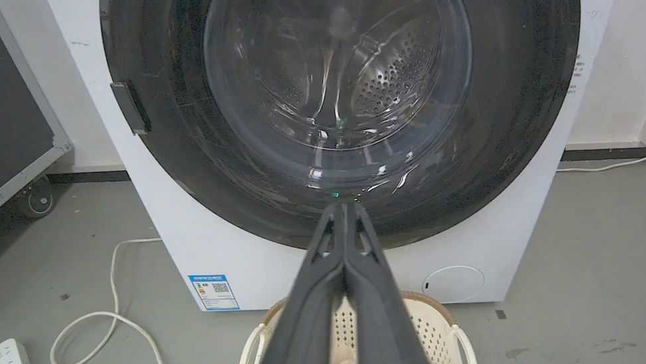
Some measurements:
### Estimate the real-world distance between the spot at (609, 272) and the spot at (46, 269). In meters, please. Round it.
1.36

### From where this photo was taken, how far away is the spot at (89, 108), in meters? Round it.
1.03

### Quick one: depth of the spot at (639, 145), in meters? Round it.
0.93

